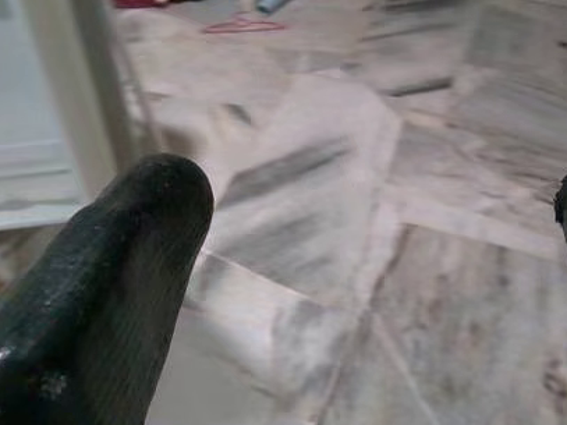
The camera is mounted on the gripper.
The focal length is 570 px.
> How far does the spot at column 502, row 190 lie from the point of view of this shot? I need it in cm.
The spot at column 502, row 190 has a depth from the camera of 118.3 cm.
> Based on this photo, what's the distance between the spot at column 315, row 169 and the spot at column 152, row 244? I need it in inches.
Straight-line distance, the spot at column 315, row 169 to the spot at column 152, row 244: 45.5 in.
